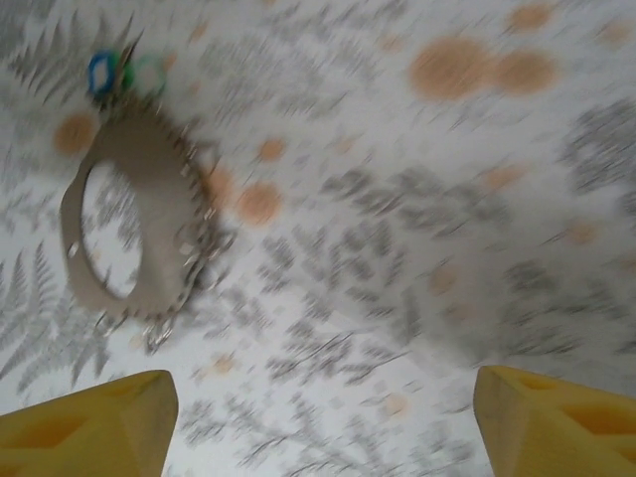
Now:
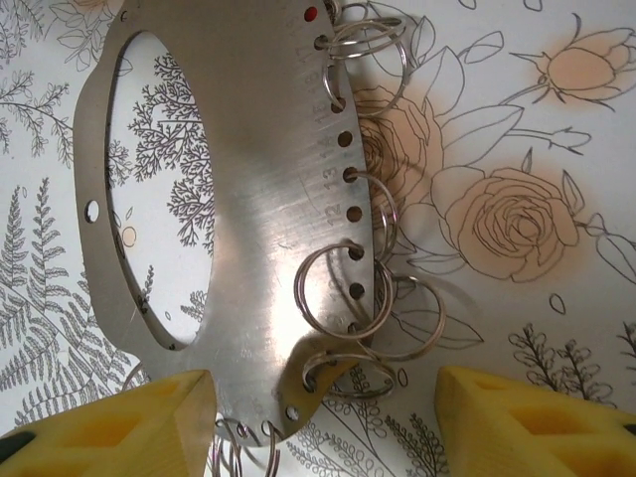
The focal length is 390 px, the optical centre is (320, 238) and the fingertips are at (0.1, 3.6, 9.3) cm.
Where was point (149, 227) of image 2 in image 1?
[106, 248]
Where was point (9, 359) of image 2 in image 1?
[11, 353]
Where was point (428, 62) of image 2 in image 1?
[223, 154]
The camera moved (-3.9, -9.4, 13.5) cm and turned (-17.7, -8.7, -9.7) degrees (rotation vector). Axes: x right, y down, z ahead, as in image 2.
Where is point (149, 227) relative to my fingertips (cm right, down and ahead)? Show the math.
In image 1: (106, 248)
Lens distortion: small
Corrected for the turn = (106, 248) rotated by (17.7, 8.7, 9.7) degrees = (180, 97)
Disparity in y = 97 - 227 = -130 px
Pixels from centre = 97 - 238 = -141 px
Depth = (focal length * move down - pixels from centre * move ahead) / disparity = (390 * (-9.4) - (-141) * 13.5) / (-130) = (-3666 - (-1903.5)) / (-130) = -1762.5 / (-130) = 13.6 cm
Right of the camera = (x - centre x) * depth / focal length = (149 - 320) * 13.6 / 390 = -6.0 cm
Down from the camera = (y - centre y) * depth / focal length = (227 - 238) * 13.6 / 390 = -0.4 cm
From the fingertips = (right, down, depth) - fingertips = (-6.0, -0.4, 13.6) - (0.1, 3.6, 9.3) = (-6.1, -4.0, 4.3) cm
Between the fingers? no
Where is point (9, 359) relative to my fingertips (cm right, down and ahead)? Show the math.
In image 1: (11, 353)
Lens distortion: small
Corrected for the turn = (11, 353) rotated by (17.7, 8.7, 9.7) degrees = (99, 182)
Disparity in y = 182 - 359 = -177 px
Pixels from centre = 182 - 238 = -56 px
Depth = (focal length * move down - pixels from centre * move ahead) / disparity = (390 * (-9.4) - (-56) * 13.5) / (-177) = (-3666 - (-756)) / (-177) = -2910 / (-177) = 16.4 cm
Right of the camera ~ -13.3 cm
Down from the camera ~ 5.2 cm
From the fingertips = (right, down, depth) - fingertips = (-13.3, 5.2, 16.4) - (0.1, 3.6, 9.3) = (-13.4, 1.6, 7.1) cm
Between the fingers? no
